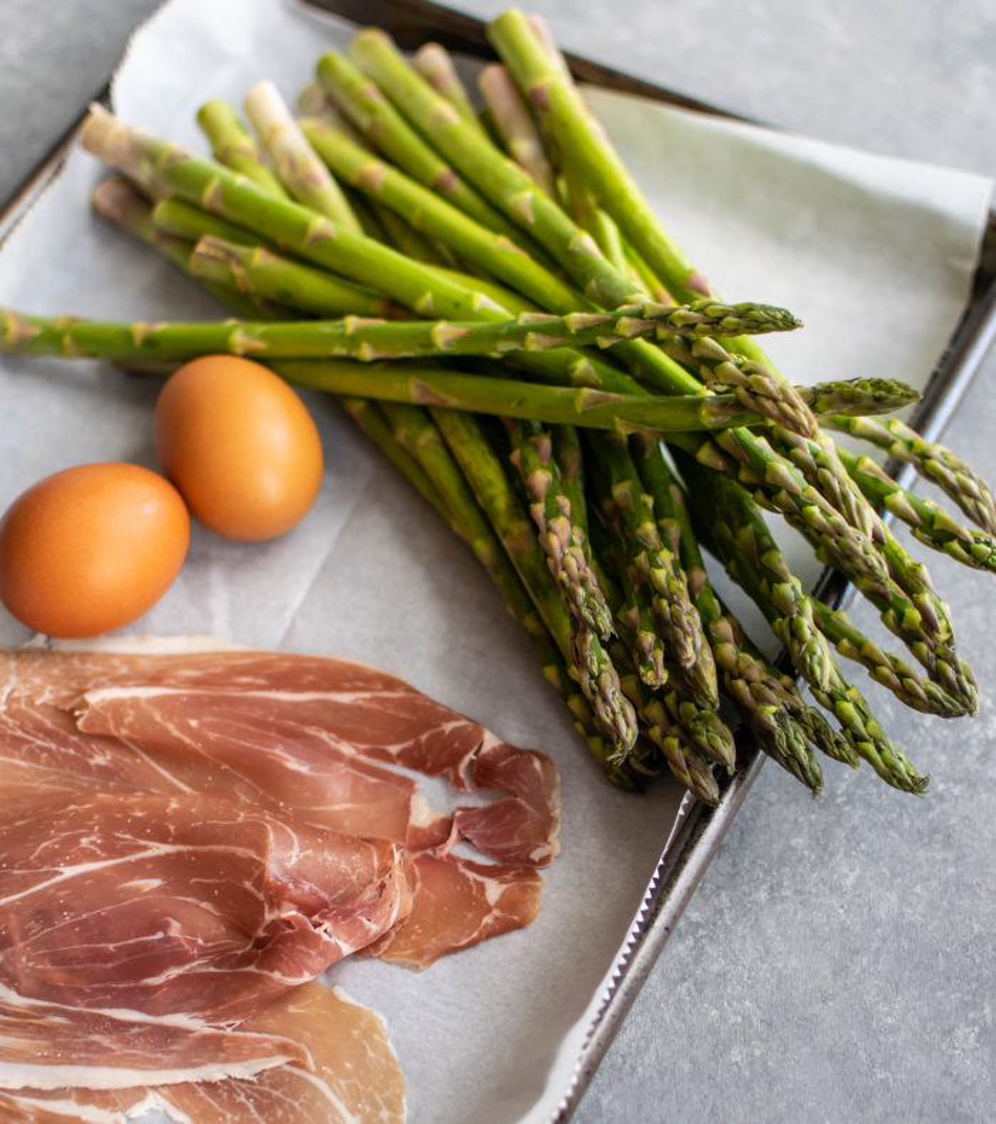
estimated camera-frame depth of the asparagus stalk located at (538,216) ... 46 cm
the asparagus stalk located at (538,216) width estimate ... 1 cm
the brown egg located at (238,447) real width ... 4 cm
